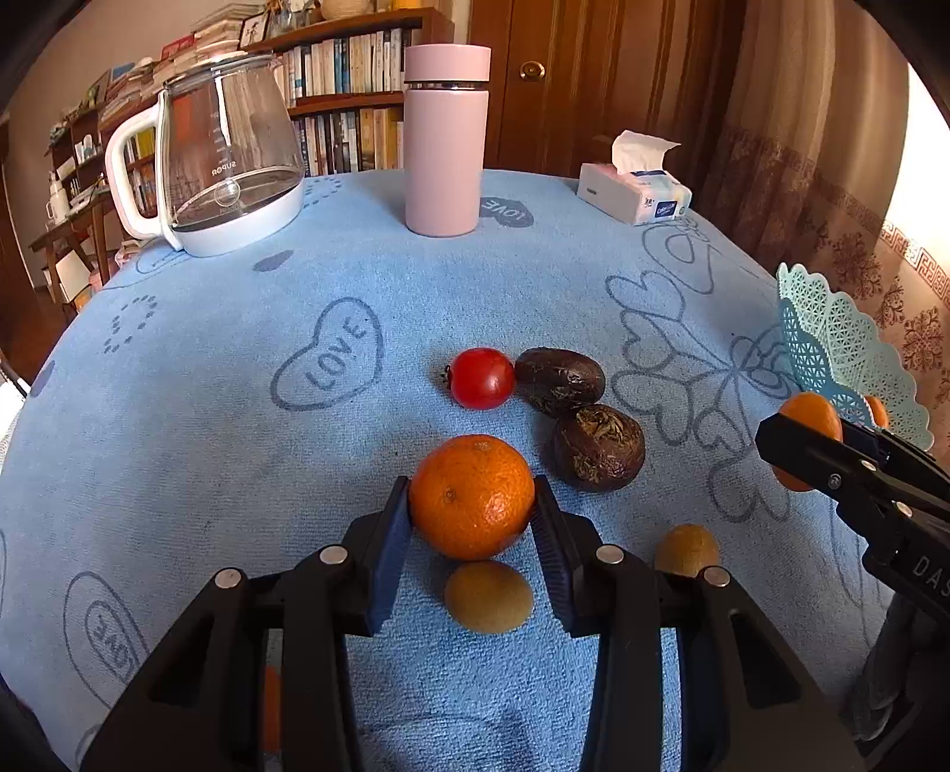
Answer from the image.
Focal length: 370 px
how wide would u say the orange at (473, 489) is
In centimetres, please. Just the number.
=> 3.9
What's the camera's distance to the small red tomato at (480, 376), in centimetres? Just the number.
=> 15.5
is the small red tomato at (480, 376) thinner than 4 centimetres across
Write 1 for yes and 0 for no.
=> 1
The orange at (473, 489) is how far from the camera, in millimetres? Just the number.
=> 102
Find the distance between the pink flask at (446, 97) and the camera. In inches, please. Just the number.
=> 7.7
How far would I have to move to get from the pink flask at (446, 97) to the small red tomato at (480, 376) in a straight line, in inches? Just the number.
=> 8.1
